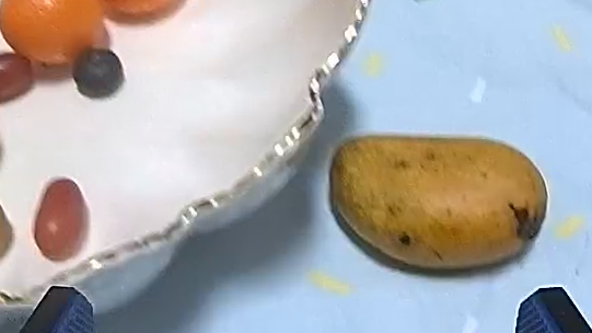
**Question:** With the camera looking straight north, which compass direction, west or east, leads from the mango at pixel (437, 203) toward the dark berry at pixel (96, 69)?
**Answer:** West

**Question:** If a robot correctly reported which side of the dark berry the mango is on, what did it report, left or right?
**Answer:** Right

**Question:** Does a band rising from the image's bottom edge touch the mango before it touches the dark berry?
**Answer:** Yes

